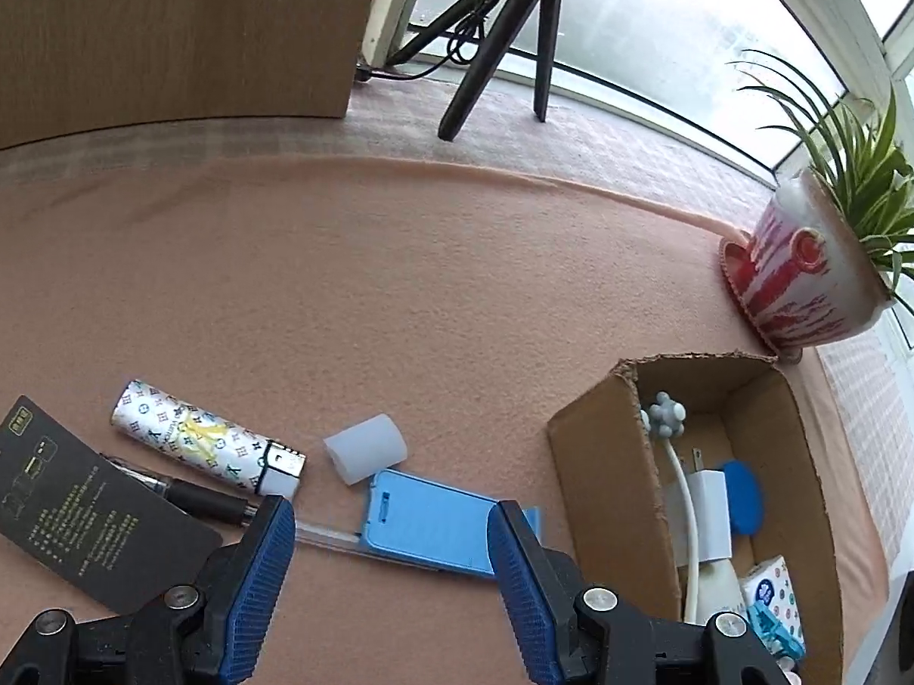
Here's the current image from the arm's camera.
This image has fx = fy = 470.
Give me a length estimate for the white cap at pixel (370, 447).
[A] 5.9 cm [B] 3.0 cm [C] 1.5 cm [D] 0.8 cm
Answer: B
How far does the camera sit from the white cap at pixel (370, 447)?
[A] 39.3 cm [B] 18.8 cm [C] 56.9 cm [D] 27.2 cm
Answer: B
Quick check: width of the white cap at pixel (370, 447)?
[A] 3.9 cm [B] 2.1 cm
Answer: B
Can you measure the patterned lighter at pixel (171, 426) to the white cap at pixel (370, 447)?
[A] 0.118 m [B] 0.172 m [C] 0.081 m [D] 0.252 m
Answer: C
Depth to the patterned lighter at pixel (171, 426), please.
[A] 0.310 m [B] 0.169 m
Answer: B
